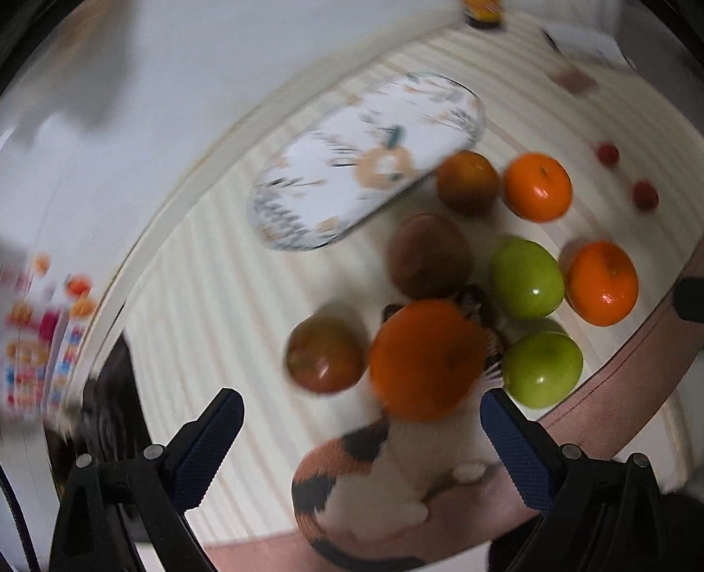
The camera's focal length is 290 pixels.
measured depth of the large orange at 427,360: 16.7 centimetres
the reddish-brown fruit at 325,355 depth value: 21.9 centimetres
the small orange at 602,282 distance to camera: 15.0 centimetres
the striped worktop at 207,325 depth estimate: 34.6 centimetres
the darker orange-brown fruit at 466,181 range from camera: 20.6 centimetres
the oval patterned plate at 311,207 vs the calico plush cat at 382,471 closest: The calico plush cat
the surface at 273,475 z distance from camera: 26.1 centimetres
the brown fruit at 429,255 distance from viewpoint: 20.0 centimetres
